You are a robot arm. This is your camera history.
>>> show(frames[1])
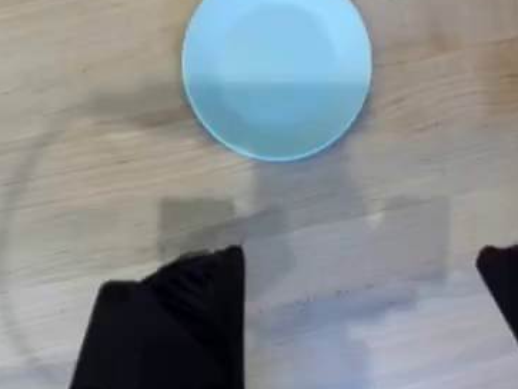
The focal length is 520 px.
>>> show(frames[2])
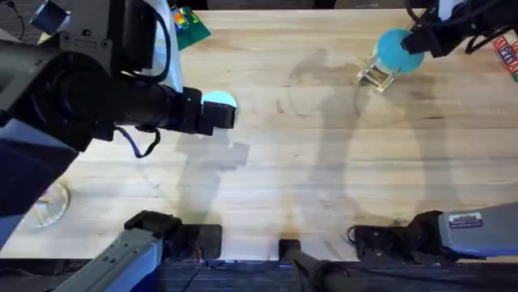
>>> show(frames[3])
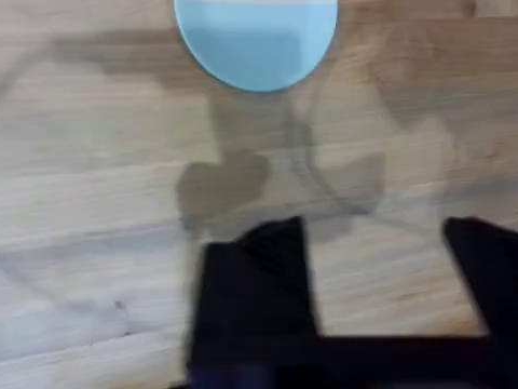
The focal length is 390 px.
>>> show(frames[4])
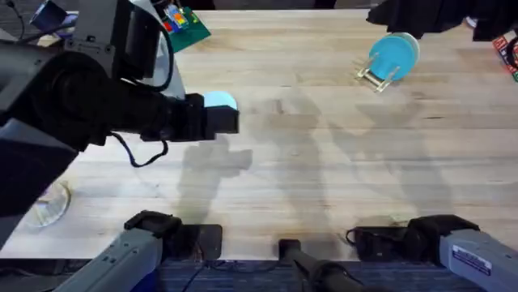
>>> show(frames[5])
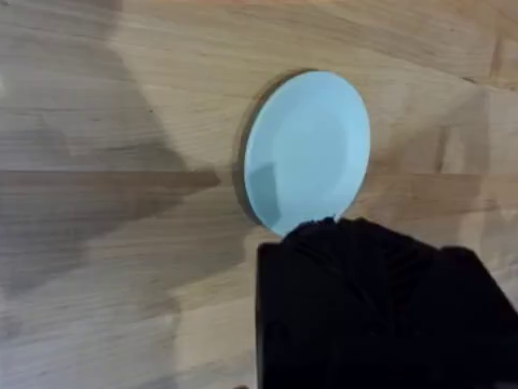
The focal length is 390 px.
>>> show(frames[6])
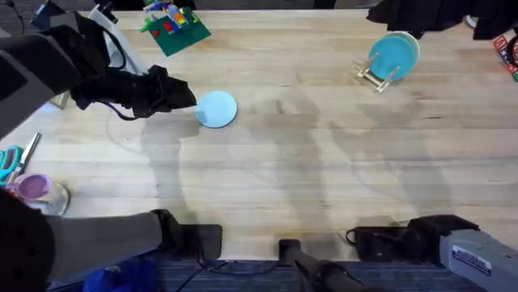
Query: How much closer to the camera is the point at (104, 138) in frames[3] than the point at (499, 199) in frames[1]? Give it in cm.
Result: 6.3
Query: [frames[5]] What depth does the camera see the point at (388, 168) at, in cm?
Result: 33.9
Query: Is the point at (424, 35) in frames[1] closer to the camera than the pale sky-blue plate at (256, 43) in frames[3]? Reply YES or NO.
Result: NO
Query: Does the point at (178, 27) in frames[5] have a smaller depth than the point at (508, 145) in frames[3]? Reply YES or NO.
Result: YES
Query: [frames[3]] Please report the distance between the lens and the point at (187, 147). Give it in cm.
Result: 29.6
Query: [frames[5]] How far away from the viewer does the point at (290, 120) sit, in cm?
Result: 25.4
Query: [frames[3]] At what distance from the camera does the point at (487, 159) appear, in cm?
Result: 35.4
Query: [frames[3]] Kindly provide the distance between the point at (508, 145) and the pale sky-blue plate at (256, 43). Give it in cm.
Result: 25.5
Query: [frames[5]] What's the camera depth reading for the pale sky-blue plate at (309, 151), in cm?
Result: 27.2
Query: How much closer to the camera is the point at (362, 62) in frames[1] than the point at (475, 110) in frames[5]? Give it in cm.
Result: 7.7
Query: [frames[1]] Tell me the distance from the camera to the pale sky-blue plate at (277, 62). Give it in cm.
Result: 32.2
